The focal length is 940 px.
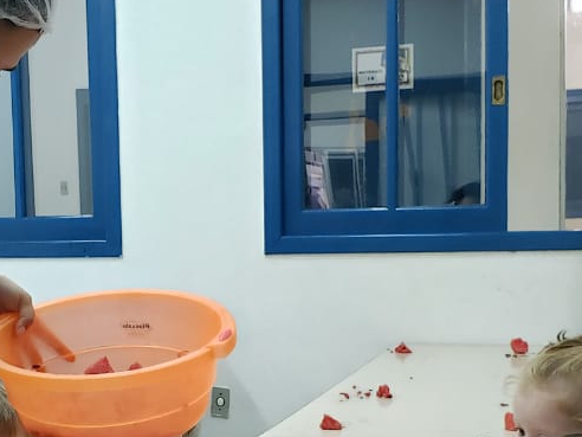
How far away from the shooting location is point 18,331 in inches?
57.8

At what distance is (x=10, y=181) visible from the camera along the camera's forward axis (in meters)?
3.95

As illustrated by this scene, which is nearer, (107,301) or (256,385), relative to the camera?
(107,301)

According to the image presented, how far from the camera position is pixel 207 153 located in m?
3.75

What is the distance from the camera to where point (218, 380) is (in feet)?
12.2

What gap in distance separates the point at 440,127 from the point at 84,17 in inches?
59.1

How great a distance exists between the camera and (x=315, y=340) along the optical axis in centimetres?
367

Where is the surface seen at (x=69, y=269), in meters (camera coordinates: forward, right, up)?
(3.84, -0.92, -0.21)

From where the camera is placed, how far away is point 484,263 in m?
3.57

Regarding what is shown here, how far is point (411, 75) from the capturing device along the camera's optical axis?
3.69 metres

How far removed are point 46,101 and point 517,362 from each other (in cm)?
216

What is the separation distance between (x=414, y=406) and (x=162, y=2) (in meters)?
2.03

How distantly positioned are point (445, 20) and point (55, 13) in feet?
8.69

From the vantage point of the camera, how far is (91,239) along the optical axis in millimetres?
3846

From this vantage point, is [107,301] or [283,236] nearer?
[107,301]

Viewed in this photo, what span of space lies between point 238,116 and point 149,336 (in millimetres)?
2211

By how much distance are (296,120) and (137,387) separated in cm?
259

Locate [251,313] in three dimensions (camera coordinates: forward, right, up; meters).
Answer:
(3.72, -0.16, -0.37)

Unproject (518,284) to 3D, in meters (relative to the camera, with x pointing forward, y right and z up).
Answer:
(3.54, 0.82, -0.25)

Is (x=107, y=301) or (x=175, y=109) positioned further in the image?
(x=175, y=109)

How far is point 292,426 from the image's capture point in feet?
7.37
